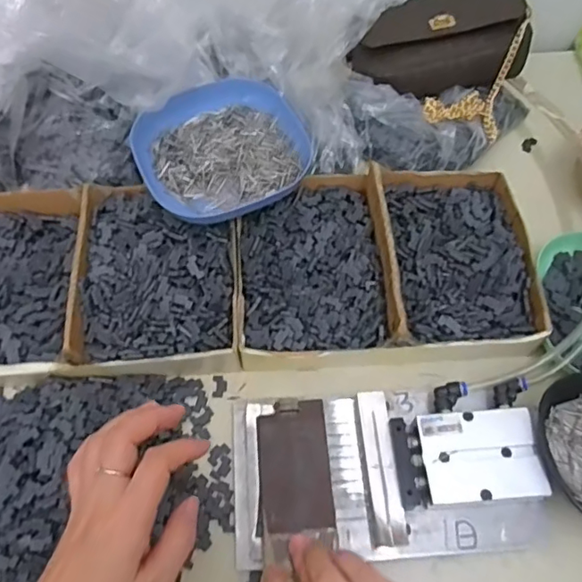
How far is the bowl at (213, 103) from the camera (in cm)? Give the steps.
Edges: (143, 182), (300, 119)
True size ~ 15.4 cm
Size in the image = sqrt((300 - 143)**2 + (182 - 119)**2) = 169 px
Focal length ~ 550 px
Distance from the camera = focal length * true size / size in the image = 550 * 15.4 / 169 = 50.1 cm
